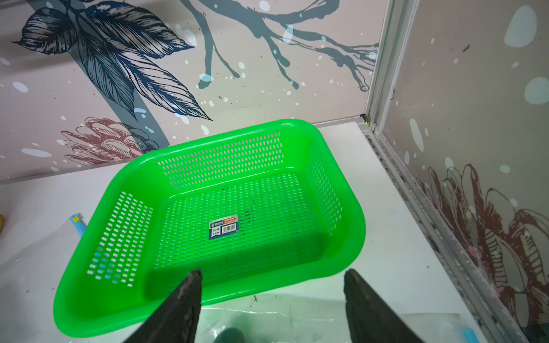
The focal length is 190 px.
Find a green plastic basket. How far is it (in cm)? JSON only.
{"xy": [264, 174], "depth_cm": 41.2}
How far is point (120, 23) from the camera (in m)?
0.37
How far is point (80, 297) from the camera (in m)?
0.23
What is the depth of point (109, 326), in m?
0.20
